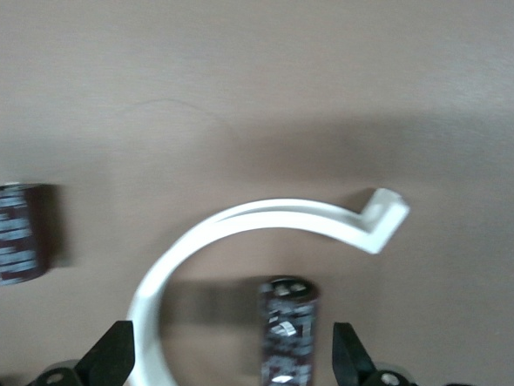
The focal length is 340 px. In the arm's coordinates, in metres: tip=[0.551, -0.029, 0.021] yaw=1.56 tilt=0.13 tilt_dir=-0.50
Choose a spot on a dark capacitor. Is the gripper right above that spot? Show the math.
Dark capacitor: pixel (288, 341)
Spot straight below the gripper: (239, 312)
Gap right in the picture ≈ 0.027 m
Gap up in the picture ≈ -0.001 m
Picture right, in the arm's axes = (cos(yaw), sin(yaw)) = (cos(1.56), sin(1.56)) = (0.011, 1.000)
Picture up, in the arm's axes = (-sin(yaw), cos(yaw)) = (-1.000, 0.011)
Move = gap right × picture right + gap up × picture up = 0.027 × (0.011, 1.000) + (-0.001) × (-1.000, 0.011) = (0.001, 0.027) m
Target = tip + move = (0.551, -0.029) + (0.001, 0.027) = (0.552, -0.002) m
Distance to move = √(0.001² + 0.027²) = 0.027 m
Lined up (within 0.02 m)? 0.027 ≥ 0.02, so no
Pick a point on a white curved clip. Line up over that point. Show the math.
White curved clip: pixel (260, 218)
Spot straight below the gripper: (239, 312)
Gap right in the picture ≈ 0.015 m
Gap up in the picture ≈ 0.060 m
Picture right, in the arm's axes = (cos(yaw), sin(yaw)) = (cos(1.56), sin(1.56)) = (0.011, 1.000)
Picture up, in the arm's axes = (-sin(yaw), cos(yaw)) = (-1.000, 0.011)
Move = gap right × picture right + gap up × picture up = 0.015 × (0.011, 1.000) + 0.060 × (-1.000, 0.011) = (-0.060, 0.016) m
Target = tip + move = (0.551, -0.029) + (-0.060, 0.016) = (0.491, -0.013) m
Distance to move = √((-0.060)² + 0.016²) = 0.062 m
Lined up to begin with (within 0.02 m)? 0.062 ≥ 0.02, so no
